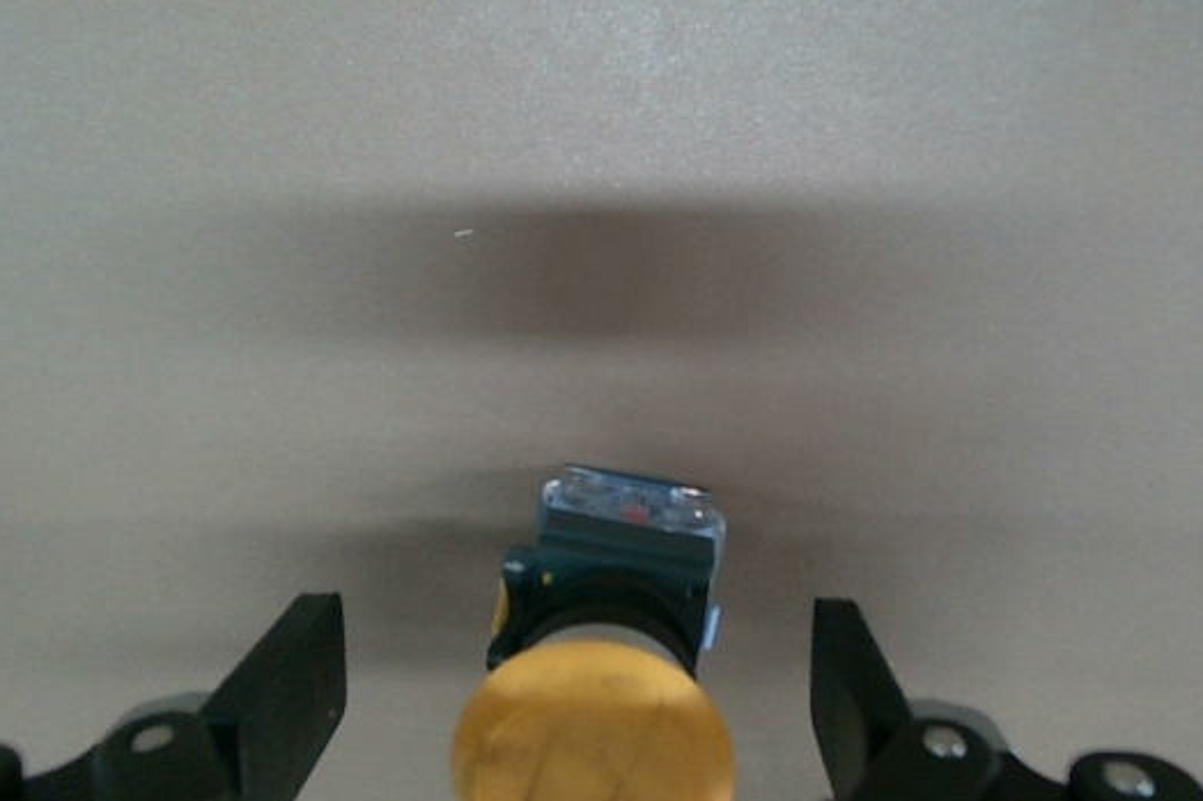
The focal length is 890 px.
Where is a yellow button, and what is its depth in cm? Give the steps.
Pixel: (588, 744)
Edges: (453, 747), (731, 747)
Size in the image = 731 - 453 = 278 px
True size ≈ 3.7 cm
Distance from the camera = focal length * true size / size in the image = 890 * 3.7 / 278 = 11.8 cm
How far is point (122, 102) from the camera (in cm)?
18.2
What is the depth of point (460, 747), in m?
0.12
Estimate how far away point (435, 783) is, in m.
0.20
